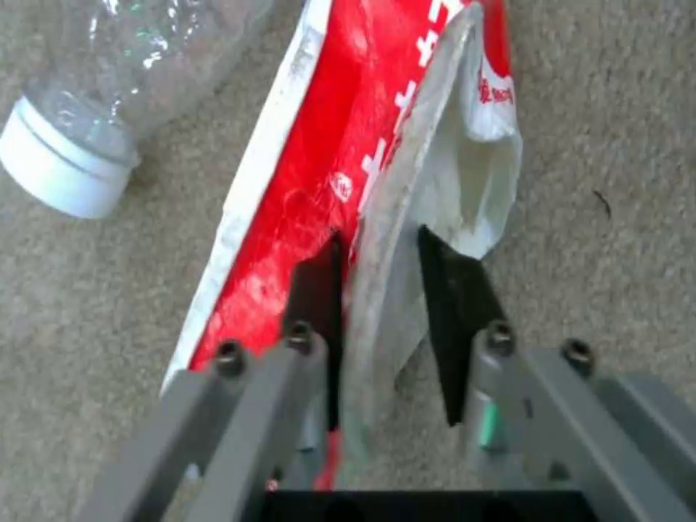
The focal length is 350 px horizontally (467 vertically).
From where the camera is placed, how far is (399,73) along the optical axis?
0.378 feet

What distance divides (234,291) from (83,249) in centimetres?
6.7

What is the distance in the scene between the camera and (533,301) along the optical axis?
0.14 metres

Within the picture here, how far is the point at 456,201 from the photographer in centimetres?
11.9

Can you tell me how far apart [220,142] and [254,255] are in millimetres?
38

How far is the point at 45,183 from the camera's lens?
10.8cm

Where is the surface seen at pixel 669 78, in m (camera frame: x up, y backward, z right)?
(0.052, -0.130, 0.119)

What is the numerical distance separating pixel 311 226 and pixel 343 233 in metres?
0.01

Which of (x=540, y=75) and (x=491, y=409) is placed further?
(x=540, y=75)

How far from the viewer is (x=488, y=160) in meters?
0.12

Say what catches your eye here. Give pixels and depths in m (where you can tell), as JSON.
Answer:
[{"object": "red-and-white carton", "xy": [349, 166], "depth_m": 0.120}, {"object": "clear bottle", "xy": [109, 87]}]

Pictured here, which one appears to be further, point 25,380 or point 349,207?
point 25,380

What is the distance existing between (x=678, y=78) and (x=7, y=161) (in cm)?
22.9

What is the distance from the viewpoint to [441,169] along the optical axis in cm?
11.3

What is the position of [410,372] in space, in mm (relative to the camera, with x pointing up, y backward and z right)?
(-32, -138, 24)

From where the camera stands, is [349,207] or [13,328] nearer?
[349,207]

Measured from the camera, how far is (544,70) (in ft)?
0.43

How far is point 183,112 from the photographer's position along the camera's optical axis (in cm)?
12.9
